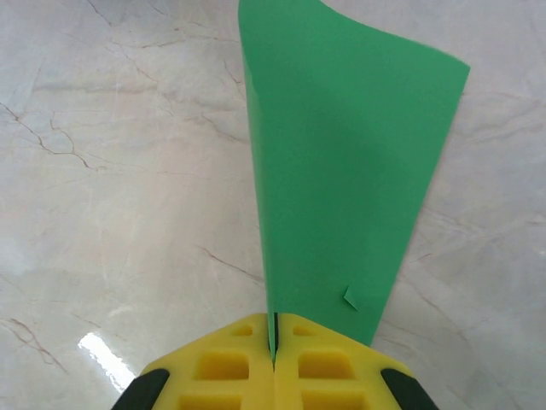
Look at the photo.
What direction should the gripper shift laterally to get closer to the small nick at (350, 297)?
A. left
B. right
B

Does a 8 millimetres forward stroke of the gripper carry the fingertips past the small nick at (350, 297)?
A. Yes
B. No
B

